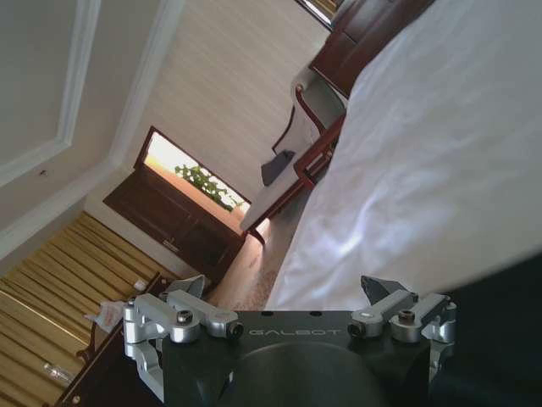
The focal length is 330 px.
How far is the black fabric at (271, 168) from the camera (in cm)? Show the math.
Actual size ≈ 43.7 cm
Edge pixels: (262, 179), (288, 150)
Size in pixels = sqrt((288 - 262)^2 + (179 - 150)^2) = 39 px
Distance = focal length * actual size / size in pixels = 330 * 43.7 / 39 = 369.8 cm
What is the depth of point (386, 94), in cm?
80.4
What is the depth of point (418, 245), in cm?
33.3
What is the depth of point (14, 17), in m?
2.18
